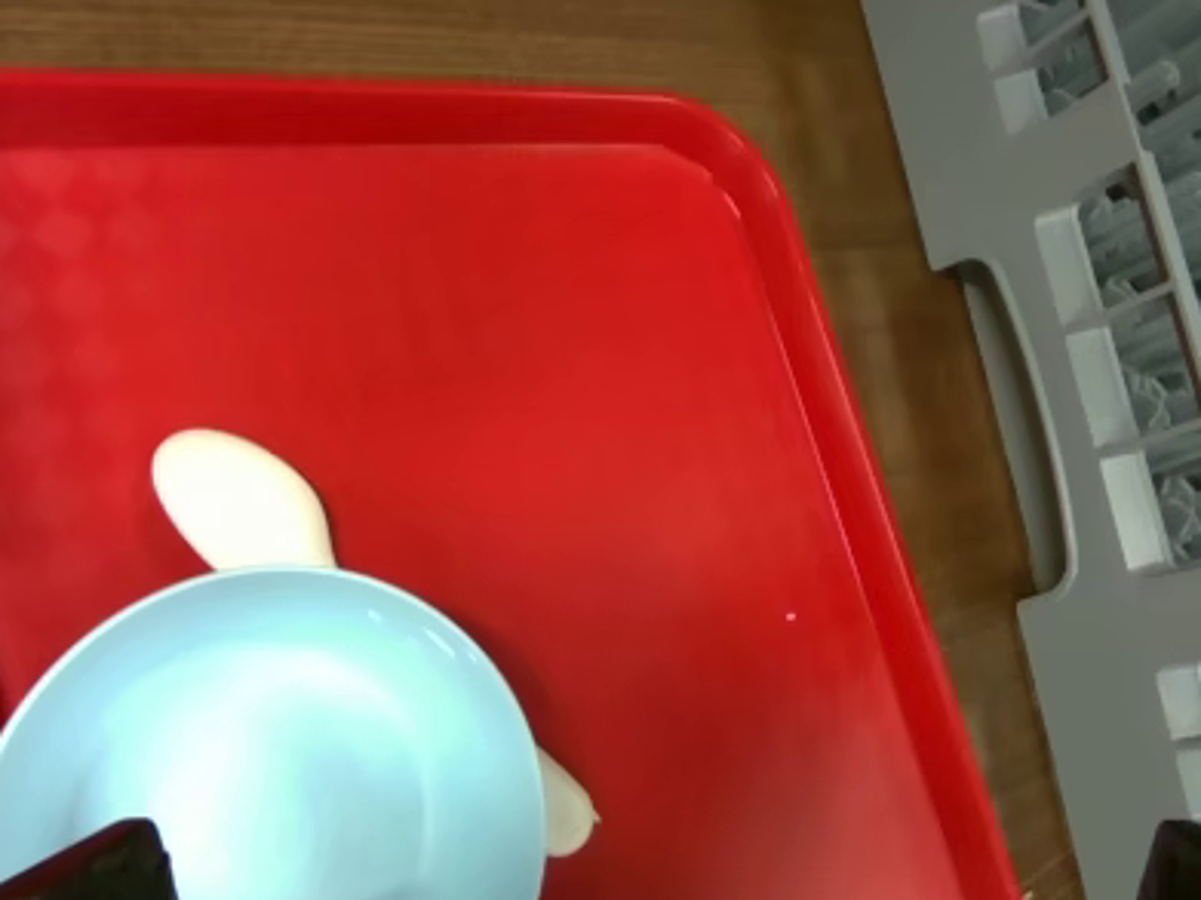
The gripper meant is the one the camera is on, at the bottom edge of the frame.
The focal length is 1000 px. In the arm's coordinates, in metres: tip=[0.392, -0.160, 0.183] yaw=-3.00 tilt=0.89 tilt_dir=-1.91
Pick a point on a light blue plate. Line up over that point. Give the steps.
Light blue plate: at (277, 711)
Going straight down, the gripper lands at: (288, 843)
Offset right in the image ≈ -0.008 m
Offset up in the image ≈ 0.031 m
Image right, in the arm's axes = (cos(yaw), sin(yaw)) = (cos(-3.00), sin(-3.00)) = (-0.990, -0.141)
Image up, in the arm's axes = (-sin(yaw), cos(yaw)) = (0.141, -0.990)
Move = offset right · image right + offset up · image up = -0.008 · (-0.990, -0.141) + 0.031 · (0.141, -0.990) = (0.012, -0.030) m
Goal = tip + move = (0.392, -0.160) + (0.012, -0.030) = (0.404, -0.190) m
Length of the move = √(0.012² + (-0.030)²) = 0.032 m
Lined up before moving (within 0.02 m)? 0.032 ≥ 0.02, so no
